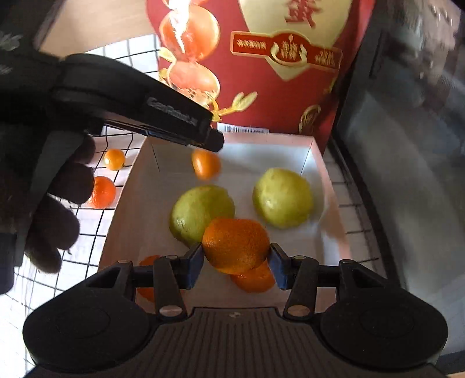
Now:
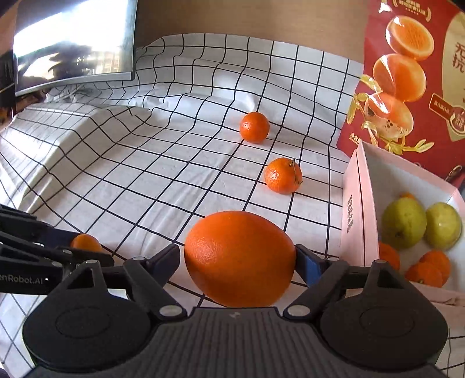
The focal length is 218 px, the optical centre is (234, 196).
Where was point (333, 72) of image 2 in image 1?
[143, 55]
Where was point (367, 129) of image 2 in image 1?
hidden
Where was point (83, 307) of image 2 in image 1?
on the gripper
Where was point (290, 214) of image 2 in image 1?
[96, 235]
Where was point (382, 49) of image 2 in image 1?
[161, 13]
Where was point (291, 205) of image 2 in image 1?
[99, 225]
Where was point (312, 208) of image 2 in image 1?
hidden
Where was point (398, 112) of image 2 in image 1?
[196, 76]
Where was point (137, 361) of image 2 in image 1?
on the gripper
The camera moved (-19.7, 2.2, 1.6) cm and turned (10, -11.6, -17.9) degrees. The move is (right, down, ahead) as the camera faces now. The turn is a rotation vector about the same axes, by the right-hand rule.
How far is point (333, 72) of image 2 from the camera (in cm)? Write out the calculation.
Same point in image 1: (143, 55)
Lens distortion: too large to triangulate
Depth ≈ 31.6 cm
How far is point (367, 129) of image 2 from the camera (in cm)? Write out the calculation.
Same point in image 1: hidden, so can't triangulate
Depth ≈ 28.9 cm
